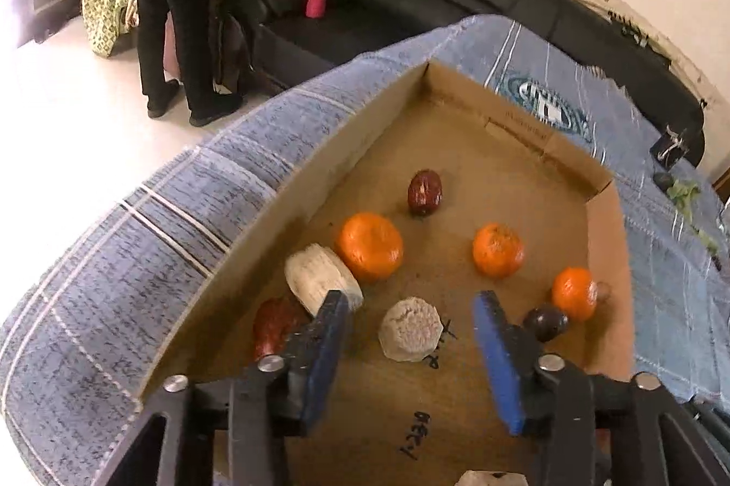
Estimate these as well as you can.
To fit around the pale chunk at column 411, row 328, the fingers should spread 2.7 centimeters.
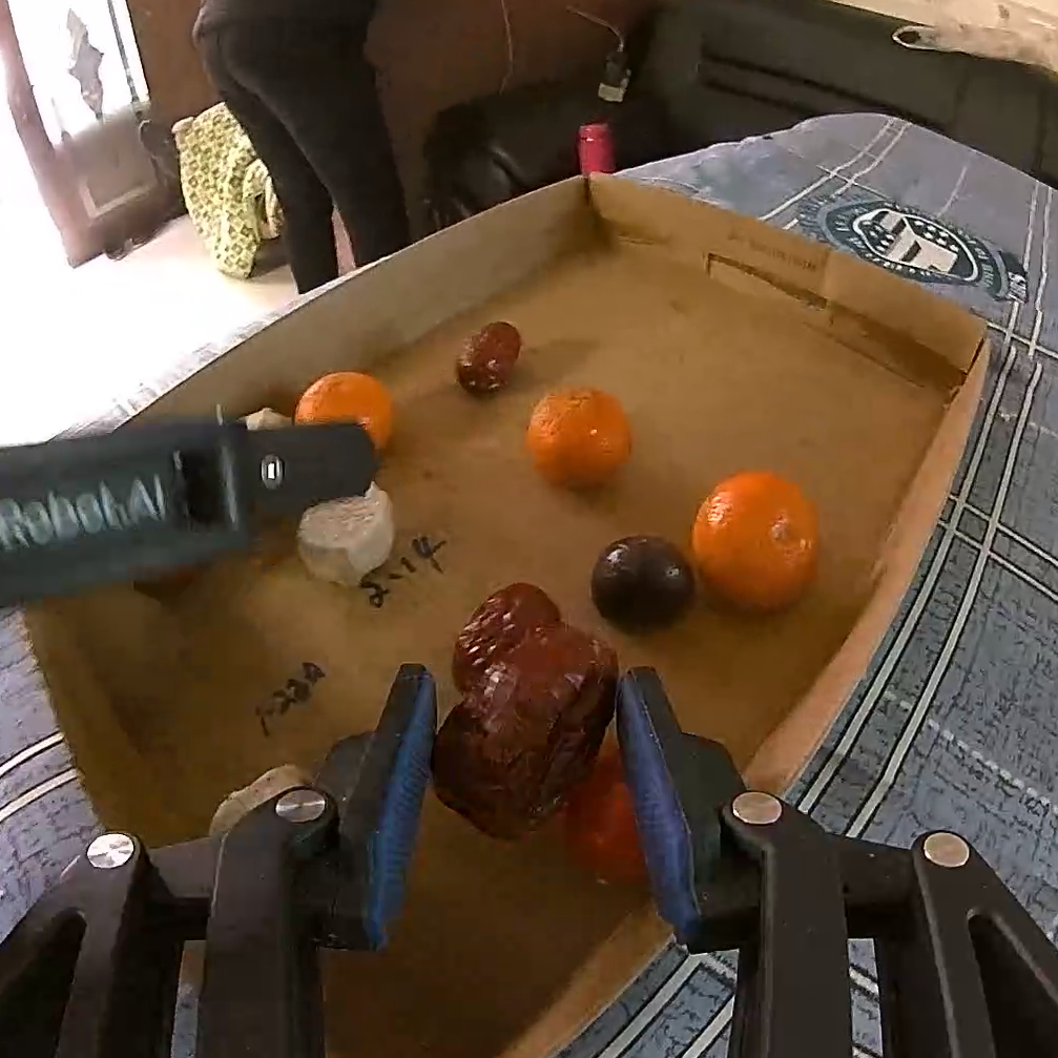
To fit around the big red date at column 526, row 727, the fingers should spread 2.6 centimeters.
